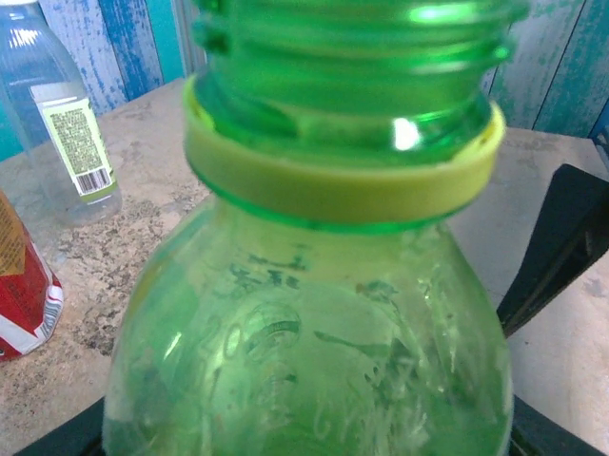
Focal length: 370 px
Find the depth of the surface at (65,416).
217 millimetres.
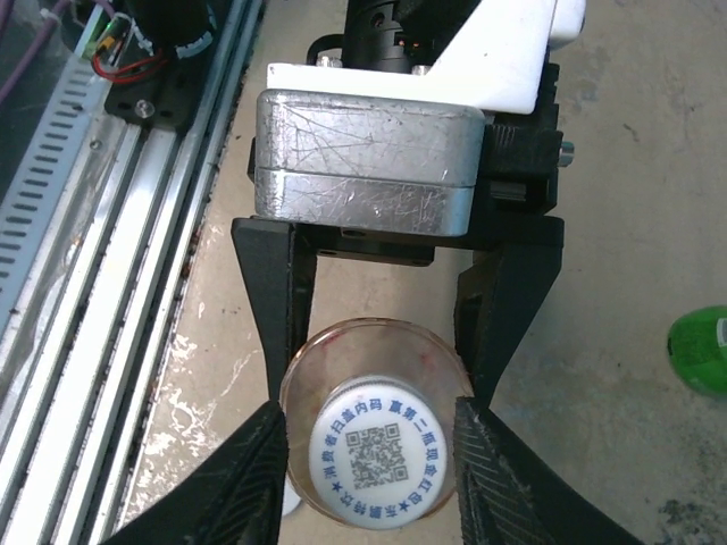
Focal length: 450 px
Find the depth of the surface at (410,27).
150 millimetres.
